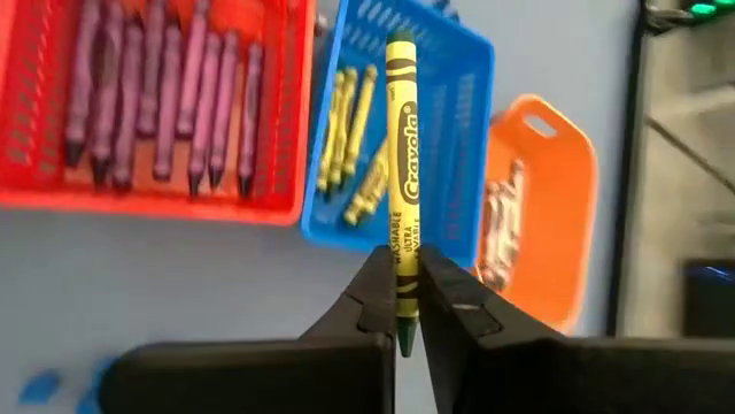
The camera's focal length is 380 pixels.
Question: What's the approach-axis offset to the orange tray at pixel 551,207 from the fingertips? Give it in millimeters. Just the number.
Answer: 195

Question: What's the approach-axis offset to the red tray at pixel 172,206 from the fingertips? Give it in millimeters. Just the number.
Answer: 42

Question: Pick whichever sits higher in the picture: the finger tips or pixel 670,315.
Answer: the finger tips

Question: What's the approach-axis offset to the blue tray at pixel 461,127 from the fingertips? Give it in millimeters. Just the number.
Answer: 164

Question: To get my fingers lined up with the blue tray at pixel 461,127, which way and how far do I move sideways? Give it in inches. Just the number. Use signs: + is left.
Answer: -2.1

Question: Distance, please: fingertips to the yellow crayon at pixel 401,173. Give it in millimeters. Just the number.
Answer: 30

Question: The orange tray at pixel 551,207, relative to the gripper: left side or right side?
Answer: right

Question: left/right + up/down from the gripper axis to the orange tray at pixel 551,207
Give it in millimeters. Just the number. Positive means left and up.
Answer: [-143, -53]

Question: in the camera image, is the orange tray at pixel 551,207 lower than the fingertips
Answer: no

